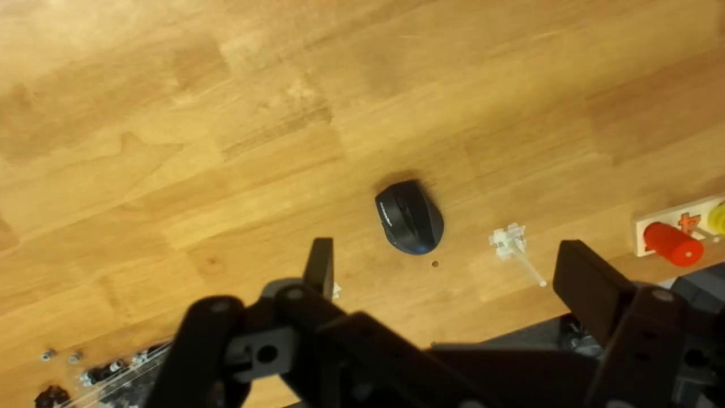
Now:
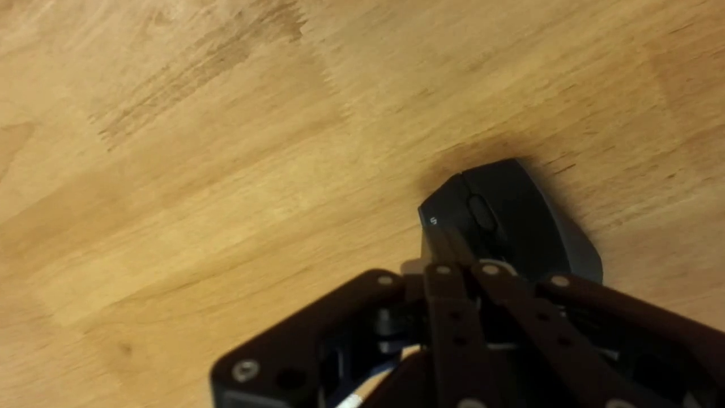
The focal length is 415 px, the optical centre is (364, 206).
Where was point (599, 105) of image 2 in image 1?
[446, 162]
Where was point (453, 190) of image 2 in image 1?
[390, 191]
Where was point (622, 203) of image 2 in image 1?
[453, 199]
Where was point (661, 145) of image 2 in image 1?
[467, 178]
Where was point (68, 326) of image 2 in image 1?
[178, 249]
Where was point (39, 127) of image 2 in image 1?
[186, 146]
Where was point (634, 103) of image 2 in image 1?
[458, 162]
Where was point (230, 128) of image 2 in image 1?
[291, 156]
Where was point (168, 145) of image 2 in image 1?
[258, 161]
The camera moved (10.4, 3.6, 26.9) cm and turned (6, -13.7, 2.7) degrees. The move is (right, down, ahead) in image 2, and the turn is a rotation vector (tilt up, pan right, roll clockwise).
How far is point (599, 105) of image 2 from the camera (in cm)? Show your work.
In image 1: (446, 162)
Lens distortion: small
With the camera's turn undone = (446, 162) rotated by (-6, 13.7, -2.7) degrees = (554, 197)
Disparity in y = 197 - 105 = 92 px
Pixels from centre = 197 - 206 = -9 px
Depth = (focal length * move down - pixels from centre * move ahead) / disparity = (415 * 3.6 - (-9) * 26.9) / 92 = (1494 - (-242.1)) / 92 = 1736.1 / 92 = 18.9 cm
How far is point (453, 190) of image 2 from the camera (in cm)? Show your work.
In image 1: (390, 191)
Lens distortion: small
With the camera's turn undone = (390, 191) rotated by (-6, 13.7, -2.7) degrees = (494, 231)
Disparity in x = 494 - 453 = 41 px
Pixels from centre = 494 - 364 = 130 px
Depth = (focal length * move right - pixels from centre * move ahead) / disparity = (415 * 10.4 - 130 * 26.9) / 41 = (4316 - 3497) / 41 = 819 / 41 = 20.0 cm
